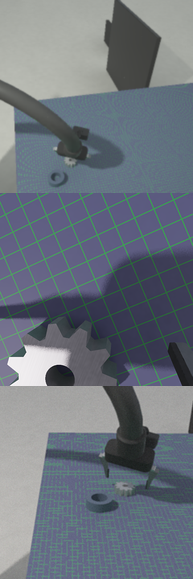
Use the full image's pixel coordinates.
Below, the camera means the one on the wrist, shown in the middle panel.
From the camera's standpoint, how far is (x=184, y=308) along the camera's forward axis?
3.59 inches

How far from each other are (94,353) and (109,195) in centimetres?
6.4

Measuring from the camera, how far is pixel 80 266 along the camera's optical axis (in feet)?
0.309

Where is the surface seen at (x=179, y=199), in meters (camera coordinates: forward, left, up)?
(0.089, -0.034, 0.037)

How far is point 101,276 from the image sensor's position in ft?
0.307

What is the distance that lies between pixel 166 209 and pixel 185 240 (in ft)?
0.048

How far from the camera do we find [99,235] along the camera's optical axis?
0.304 ft

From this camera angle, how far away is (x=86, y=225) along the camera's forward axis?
3.66 inches

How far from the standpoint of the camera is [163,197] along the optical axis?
8.9 centimetres

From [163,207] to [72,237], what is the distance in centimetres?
4.0

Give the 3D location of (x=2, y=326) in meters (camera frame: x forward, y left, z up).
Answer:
(0.099, 0.043, -0.017)

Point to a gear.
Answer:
[65, 353]

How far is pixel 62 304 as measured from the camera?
9.6 centimetres

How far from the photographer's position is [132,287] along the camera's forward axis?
9.3 cm
